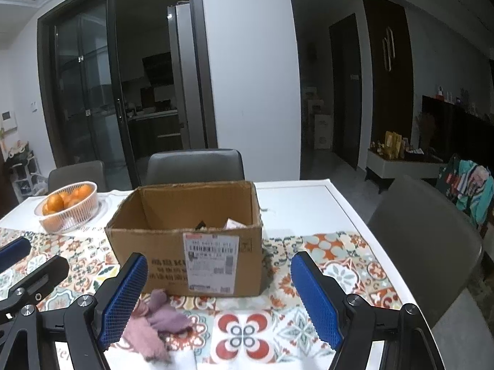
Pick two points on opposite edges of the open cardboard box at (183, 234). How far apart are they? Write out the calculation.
Actual size ≈ 20.4 cm
Edges: (183, 183), (184, 295)
Apparent size = √((184 - 183)² + (295 - 183)²) = 112 px
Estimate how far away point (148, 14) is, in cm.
217.4
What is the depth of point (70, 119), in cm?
162.5
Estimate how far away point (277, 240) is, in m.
0.473
